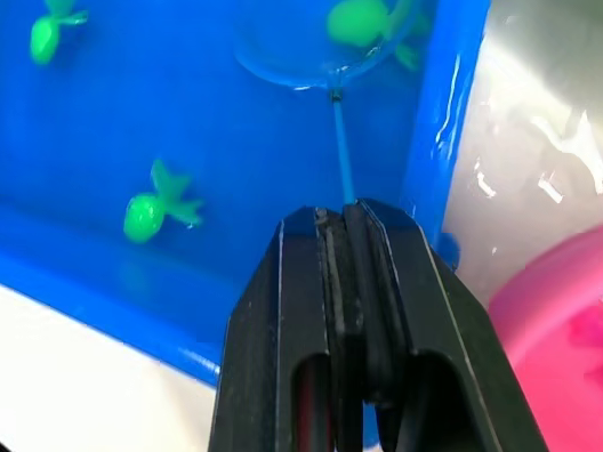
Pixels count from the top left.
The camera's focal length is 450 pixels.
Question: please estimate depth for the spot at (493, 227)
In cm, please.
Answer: 17.0 cm, roughly.

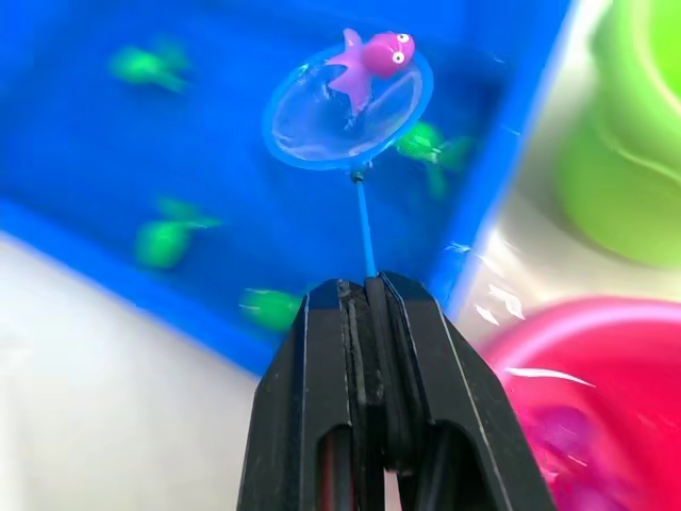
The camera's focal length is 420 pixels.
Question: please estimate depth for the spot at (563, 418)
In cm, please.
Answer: 15.6 cm, roughly.

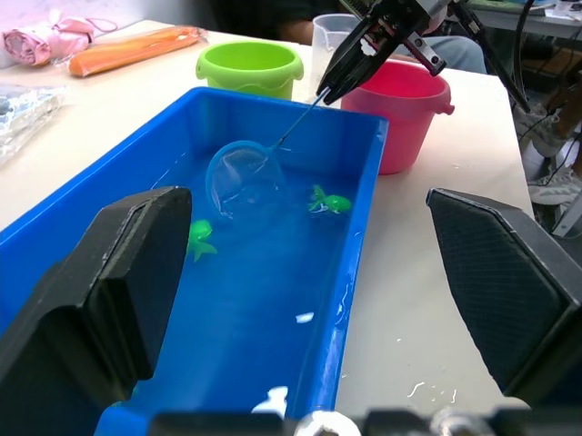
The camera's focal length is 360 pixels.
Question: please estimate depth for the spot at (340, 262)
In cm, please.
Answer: 19.5 cm, roughly.

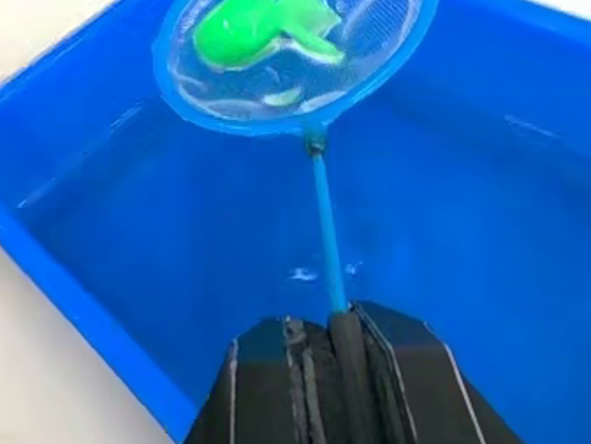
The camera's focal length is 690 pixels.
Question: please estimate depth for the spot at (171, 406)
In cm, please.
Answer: 17.7 cm, roughly.

